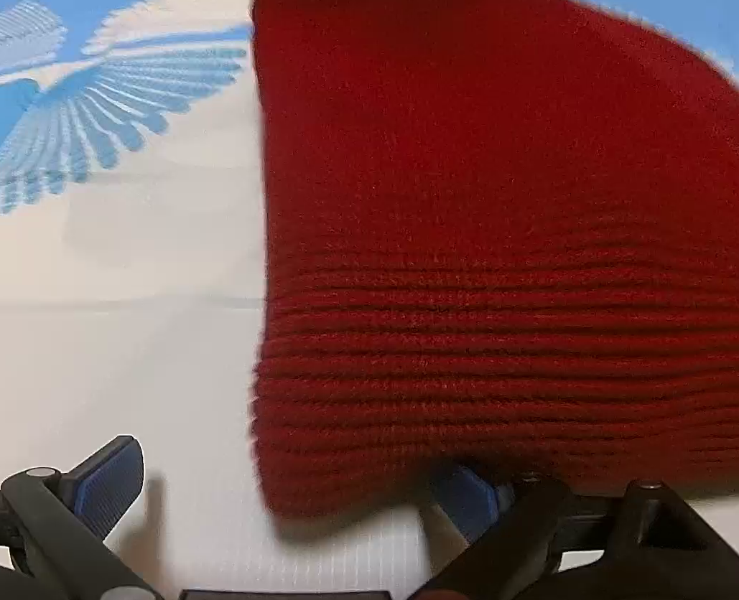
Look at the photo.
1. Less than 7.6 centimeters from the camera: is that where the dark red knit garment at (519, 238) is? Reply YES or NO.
NO
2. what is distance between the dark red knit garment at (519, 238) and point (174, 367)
approximately 13.7 centimeters
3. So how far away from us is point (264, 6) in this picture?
approximately 23.3 centimeters
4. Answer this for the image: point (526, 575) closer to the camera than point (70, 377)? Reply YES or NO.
YES
